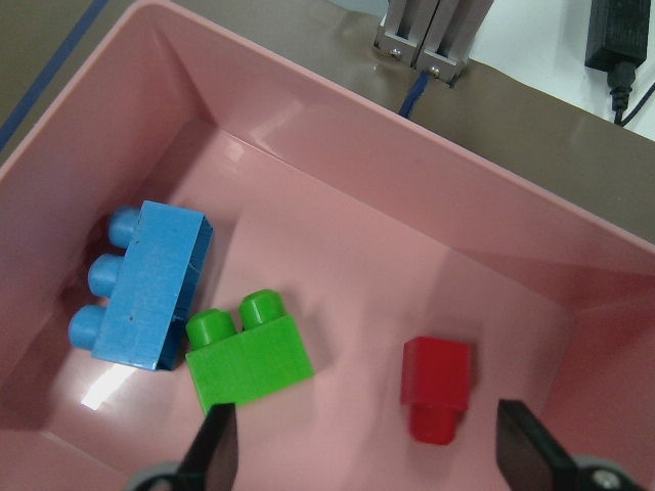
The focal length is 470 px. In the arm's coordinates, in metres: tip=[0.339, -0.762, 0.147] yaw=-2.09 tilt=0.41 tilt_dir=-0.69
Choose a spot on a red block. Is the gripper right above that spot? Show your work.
Red block: pixel (435, 386)
Where the gripper would land: (334, 410)
Gap right in the picture ~ 0.057 m
Gap up in the picture ~ 0.013 m
Picture right, in the arm's axes = (cos(yaw), sin(yaw)) = (cos(-2.09), sin(-2.09)) = (-0.496, -0.868)
Picture up, in the arm's axes = (-sin(yaw), cos(yaw)) = (0.868, -0.496)
Move = gap right * picture right + gap up * picture up = 0.057 * (-0.496, -0.868) + 0.013 * (0.868, -0.496) = (-0.017, -0.056) m
New position = tip + move = (0.339, -0.762) + (-0.017, -0.056) = (0.322, -0.818) m
Length of the move = sqrt((-0.017)**2 + (-0.056)**2) = 0.059 m
Lined up (within 0.02 m)? 0.059 >= 0.02, so no
